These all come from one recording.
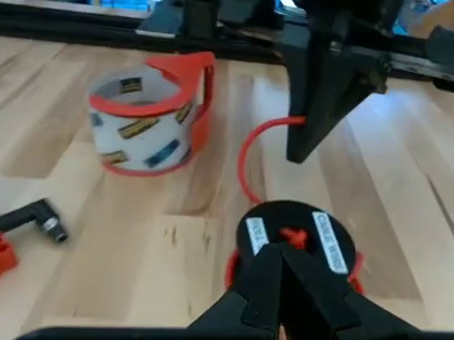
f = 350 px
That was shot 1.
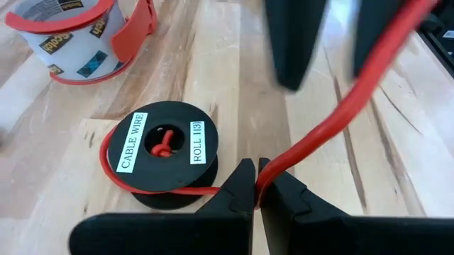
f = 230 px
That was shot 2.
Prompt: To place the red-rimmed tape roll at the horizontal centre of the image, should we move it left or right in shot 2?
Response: Right.

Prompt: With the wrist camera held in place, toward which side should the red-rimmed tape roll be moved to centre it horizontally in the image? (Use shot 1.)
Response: Right.

